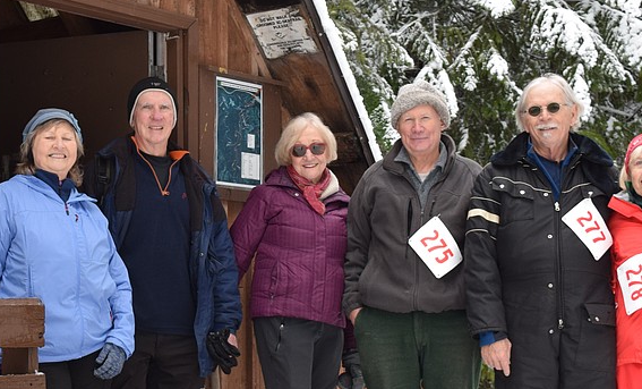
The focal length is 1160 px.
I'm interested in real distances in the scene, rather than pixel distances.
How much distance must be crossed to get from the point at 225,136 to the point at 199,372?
4.17 ft

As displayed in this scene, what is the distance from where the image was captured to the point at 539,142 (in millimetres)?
4596

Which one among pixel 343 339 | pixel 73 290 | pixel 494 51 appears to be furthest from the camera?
pixel 494 51

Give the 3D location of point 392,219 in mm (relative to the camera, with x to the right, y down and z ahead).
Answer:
(283, 99, 4669)

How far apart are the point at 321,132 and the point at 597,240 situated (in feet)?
4.34

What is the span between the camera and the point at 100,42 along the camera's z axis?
19.5 ft

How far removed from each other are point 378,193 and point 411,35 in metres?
5.40

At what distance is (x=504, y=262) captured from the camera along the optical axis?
4509mm

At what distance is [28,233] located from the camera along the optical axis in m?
4.11

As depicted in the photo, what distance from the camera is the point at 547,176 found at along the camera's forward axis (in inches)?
179

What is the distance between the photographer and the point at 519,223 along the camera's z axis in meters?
4.48

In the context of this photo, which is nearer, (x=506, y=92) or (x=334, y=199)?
(x=334, y=199)

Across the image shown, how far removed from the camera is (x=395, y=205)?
469 cm

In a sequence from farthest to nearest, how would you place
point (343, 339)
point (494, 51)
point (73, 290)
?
point (494, 51) > point (343, 339) > point (73, 290)

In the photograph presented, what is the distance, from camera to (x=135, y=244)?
4.73 m

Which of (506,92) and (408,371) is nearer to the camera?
(408,371)

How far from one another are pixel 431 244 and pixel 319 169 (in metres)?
0.73

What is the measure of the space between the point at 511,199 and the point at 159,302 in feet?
4.81

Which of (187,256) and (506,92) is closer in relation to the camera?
(187,256)

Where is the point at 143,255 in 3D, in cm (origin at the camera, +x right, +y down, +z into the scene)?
(-73, 25, 473)

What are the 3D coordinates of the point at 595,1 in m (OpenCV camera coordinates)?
(2.39, -1.68, 10.33)

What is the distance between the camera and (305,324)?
4.83 m

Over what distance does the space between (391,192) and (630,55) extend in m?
5.53
